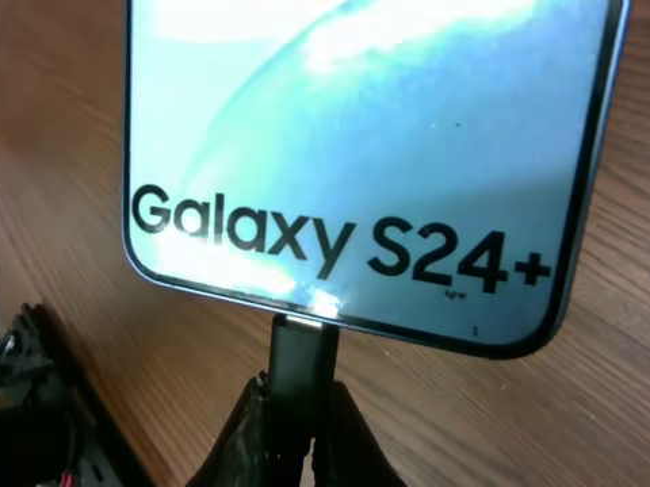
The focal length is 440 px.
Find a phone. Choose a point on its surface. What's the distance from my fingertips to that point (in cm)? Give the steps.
Where the fingertips would meet: at (310, 402), depth ≈ 9.5 cm
Phone: at (362, 137), depth ≈ 6.6 cm
Ahead = object depth - fingertip depth = 6.6 - 9.5 = -2.9 cm
Right of the fingertips ≈ 0.8 cm
Down from the fingertips ≈ -5.0 cm
Distance = sqrt(ahead^2 + right^2 + down^2) = sqrt((-2.9)^2 + 0.8^2 + (-5.0)^2) = 5.8 cm
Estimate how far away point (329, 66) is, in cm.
6.6
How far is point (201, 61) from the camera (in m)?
0.071
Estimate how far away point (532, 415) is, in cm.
23.3
